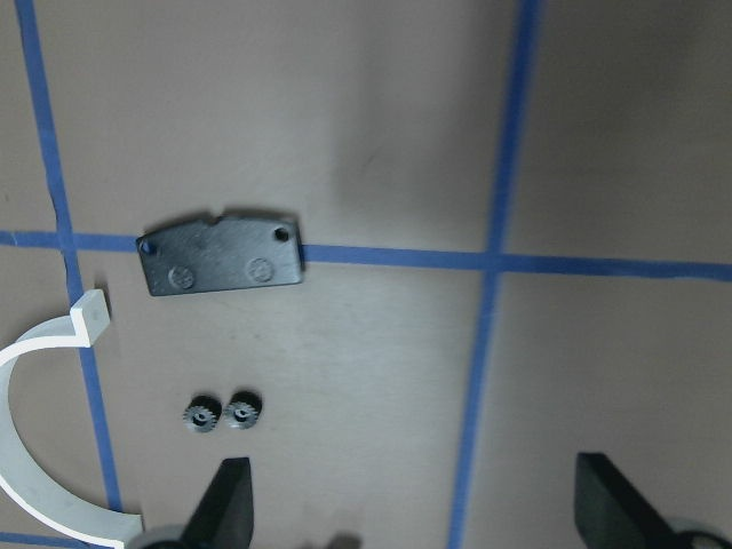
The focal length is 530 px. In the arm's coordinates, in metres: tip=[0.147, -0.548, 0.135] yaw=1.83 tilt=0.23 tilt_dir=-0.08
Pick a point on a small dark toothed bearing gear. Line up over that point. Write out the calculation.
Small dark toothed bearing gear: at (201, 414)
Where the gripper would land: (412, 293)
Error right in the image ≈ -0.132 m
Error up in the image ≈ -0.082 m
Image right, in the arm's axes = (cos(yaw), sin(yaw)) = (cos(1.83), sin(1.83)) = (-0.256, 0.967)
Image up, in the arm's axes = (-sin(yaw), cos(yaw)) = (-0.967, -0.256)
Move = error right × image right + error up × image up = -0.132 × (-0.256, 0.967) + (-0.082) × (-0.967, -0.256) = (0.113, -0.107) m
Goal = tip + move = (0.147, -0.548) + (0.113, -0.107) = (0.260, -0.655) m
Distance to move = √(0.113² + (-0.107)²) = 0.156 m
Lined up already (within 0.02 m)? 0.156 ≥ 0.02, so no
